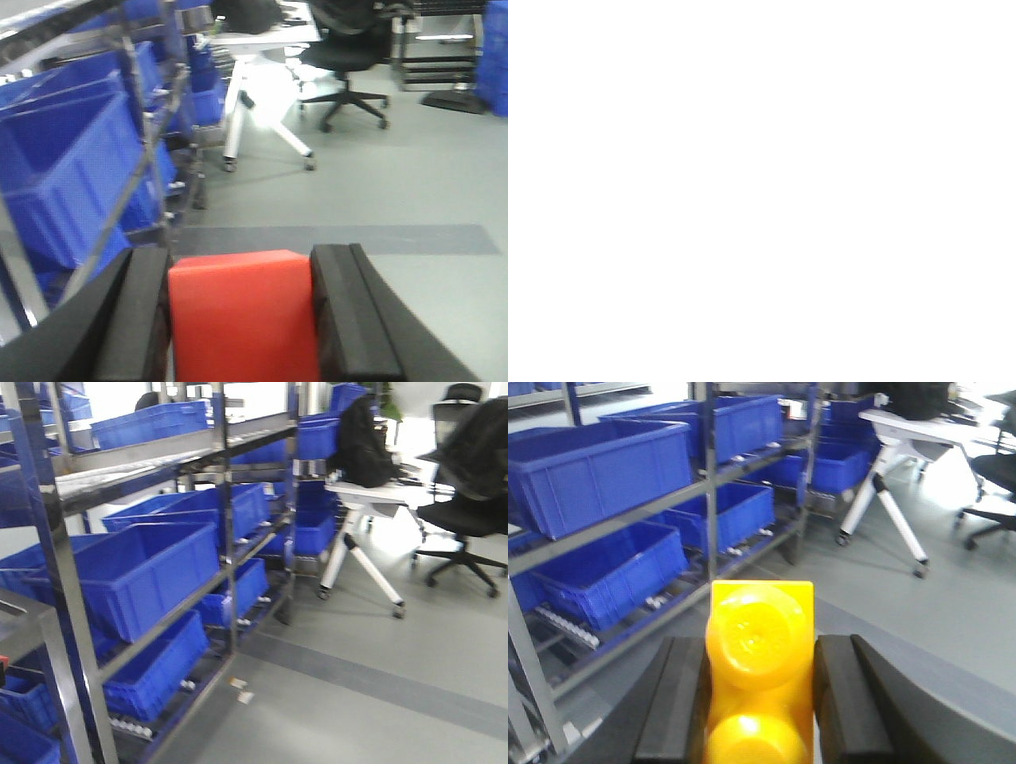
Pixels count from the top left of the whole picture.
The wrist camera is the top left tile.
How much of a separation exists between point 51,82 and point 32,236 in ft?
3.18

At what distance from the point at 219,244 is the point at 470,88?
2292 mm

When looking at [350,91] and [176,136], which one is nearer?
[176,136]

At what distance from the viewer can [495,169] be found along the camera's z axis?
221.7cm

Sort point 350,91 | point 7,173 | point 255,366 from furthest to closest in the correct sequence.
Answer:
point 350,91 → point 7,173 → point 255,366

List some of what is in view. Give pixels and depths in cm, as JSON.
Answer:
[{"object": "plain red block", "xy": [238, 326], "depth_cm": 10.0}]

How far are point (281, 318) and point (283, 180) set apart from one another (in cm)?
217.6

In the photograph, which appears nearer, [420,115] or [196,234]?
[196,234]

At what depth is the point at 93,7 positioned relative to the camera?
2.803ft

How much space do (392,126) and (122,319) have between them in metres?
2.83

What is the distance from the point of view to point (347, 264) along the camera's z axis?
100mm

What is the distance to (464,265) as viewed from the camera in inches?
65.34

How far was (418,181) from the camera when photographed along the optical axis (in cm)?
217.3

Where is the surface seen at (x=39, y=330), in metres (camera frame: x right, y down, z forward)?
(-0.038, 0.025, 0.078)

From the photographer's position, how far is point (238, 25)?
1.98 meters

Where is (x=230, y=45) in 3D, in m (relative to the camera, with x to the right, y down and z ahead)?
(-0.110, -0.671, 1.972)

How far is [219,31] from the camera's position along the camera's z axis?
2053 millimetres

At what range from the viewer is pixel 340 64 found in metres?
2.49
